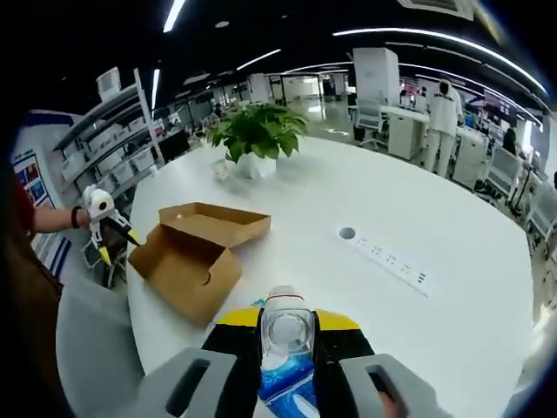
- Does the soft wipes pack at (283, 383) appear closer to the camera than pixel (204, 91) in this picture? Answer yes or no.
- Yes
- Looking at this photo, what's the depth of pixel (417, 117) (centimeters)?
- I'd say 195.8cm.
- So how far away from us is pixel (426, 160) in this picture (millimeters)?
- Looks like 1923mm.
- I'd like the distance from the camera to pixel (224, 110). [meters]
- Its depth is about 4.946m.
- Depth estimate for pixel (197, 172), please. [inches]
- That's 36.7in.
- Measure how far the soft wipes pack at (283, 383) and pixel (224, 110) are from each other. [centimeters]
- That's roughly 655.3cm.
